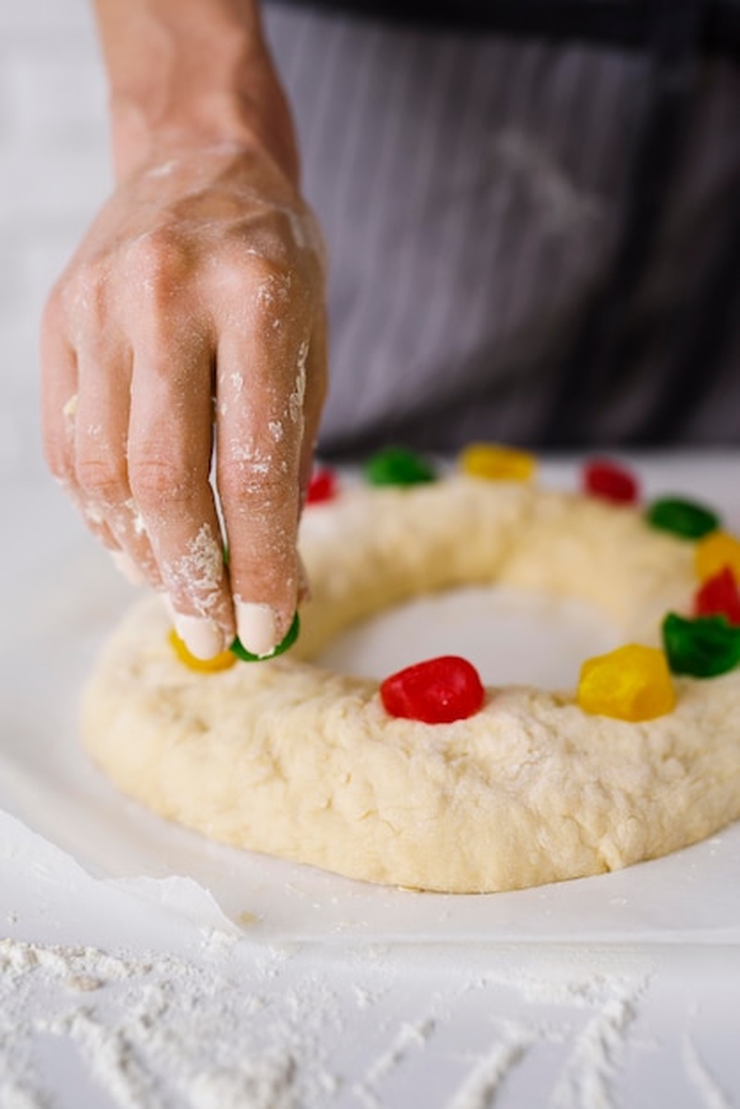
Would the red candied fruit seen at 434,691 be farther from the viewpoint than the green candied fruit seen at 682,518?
No

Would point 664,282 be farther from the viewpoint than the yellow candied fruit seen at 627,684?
Yes

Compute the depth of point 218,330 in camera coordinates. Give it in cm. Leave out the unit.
48.6

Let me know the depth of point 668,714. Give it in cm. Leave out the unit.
54.8

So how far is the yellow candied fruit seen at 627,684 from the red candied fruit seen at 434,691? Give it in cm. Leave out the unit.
5.4

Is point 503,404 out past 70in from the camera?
No

